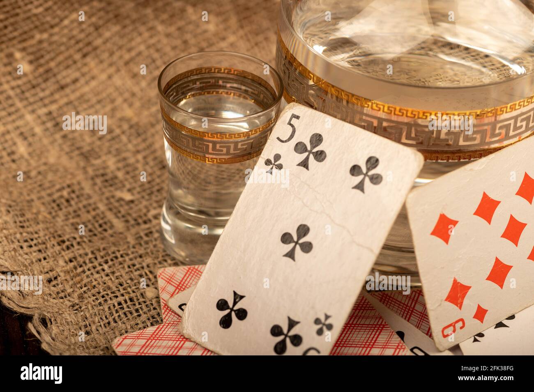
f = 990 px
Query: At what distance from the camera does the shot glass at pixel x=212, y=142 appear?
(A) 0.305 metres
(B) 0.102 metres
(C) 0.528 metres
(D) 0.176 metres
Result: A
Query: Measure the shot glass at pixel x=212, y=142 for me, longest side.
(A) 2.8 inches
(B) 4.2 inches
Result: A
